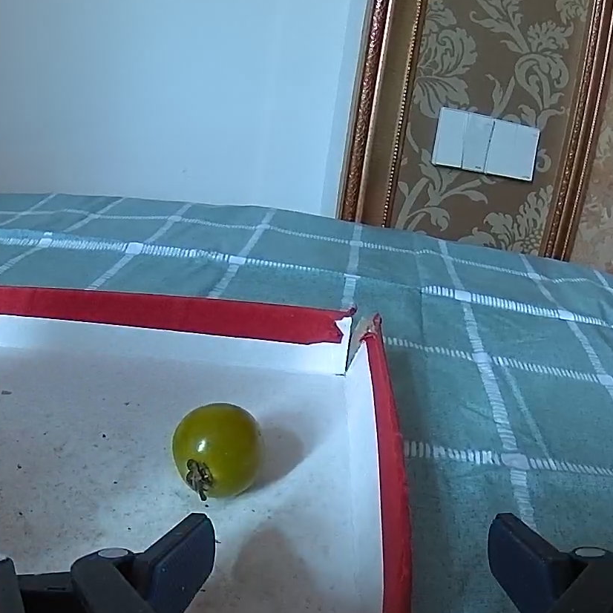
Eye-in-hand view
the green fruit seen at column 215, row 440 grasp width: 0.032 meters
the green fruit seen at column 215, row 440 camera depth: 0.189 meters
